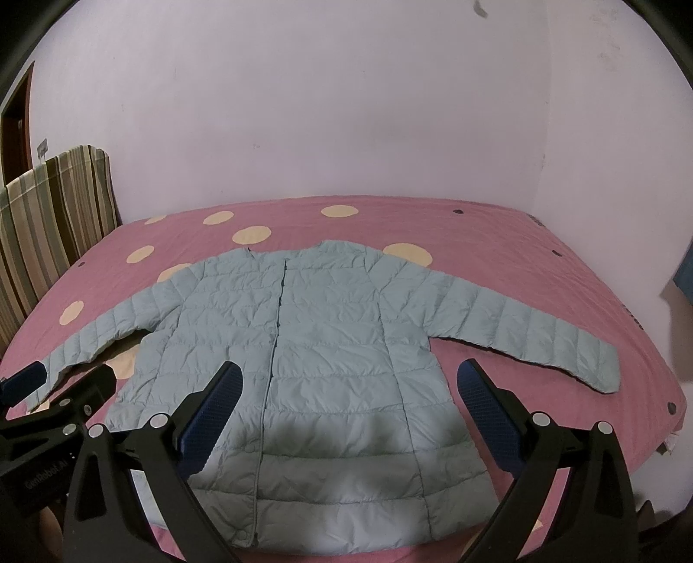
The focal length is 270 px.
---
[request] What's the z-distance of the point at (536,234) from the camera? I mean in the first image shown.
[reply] 711 millimetres.
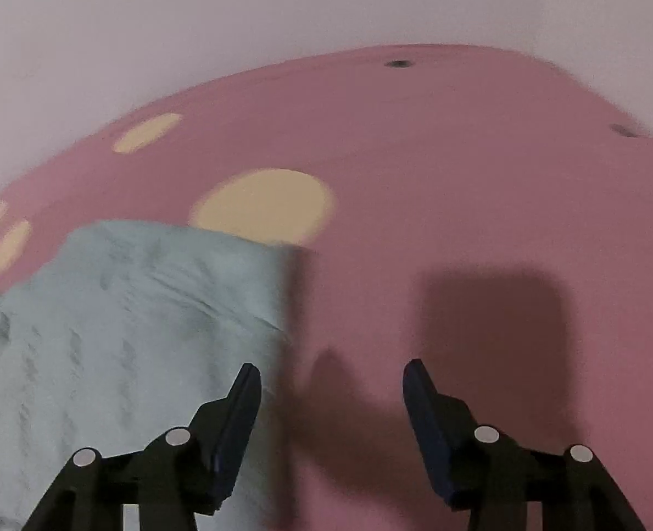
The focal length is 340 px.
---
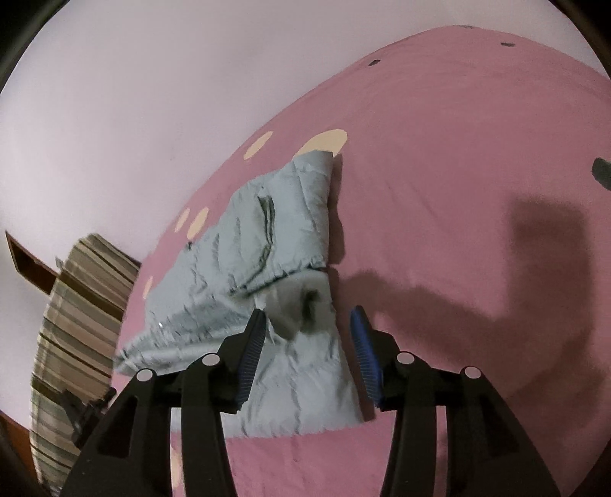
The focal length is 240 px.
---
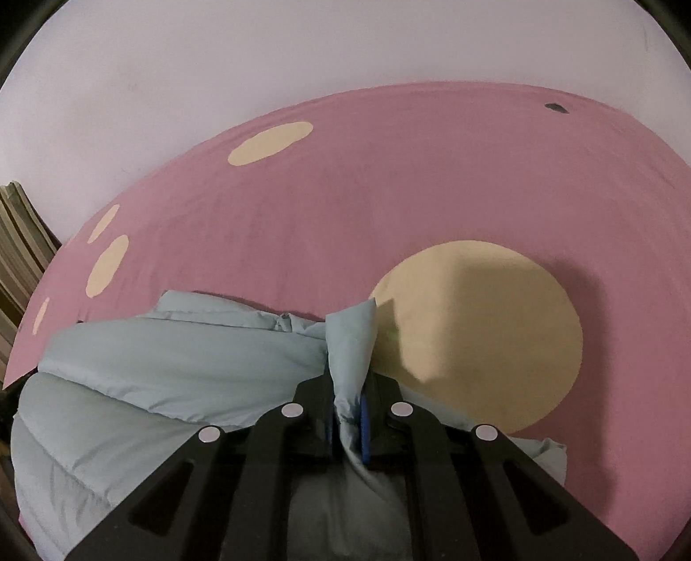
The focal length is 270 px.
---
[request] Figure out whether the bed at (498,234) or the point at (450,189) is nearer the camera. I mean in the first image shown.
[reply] The bed at (498,234).
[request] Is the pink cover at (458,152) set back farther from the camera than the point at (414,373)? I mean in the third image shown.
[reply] Yes.
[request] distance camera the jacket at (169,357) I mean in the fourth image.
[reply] 132 millimetres.
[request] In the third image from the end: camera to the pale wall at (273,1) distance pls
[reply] 440 millimetres.
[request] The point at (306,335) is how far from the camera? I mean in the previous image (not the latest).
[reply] 167 millimetres.
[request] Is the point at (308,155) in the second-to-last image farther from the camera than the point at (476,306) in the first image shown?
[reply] No.
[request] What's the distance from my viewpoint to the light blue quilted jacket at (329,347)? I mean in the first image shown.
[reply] 340 millimetres.
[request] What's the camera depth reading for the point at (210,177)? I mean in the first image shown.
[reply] 812 millimetres.
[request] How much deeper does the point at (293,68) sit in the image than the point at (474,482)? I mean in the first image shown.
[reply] 405 millimetres.
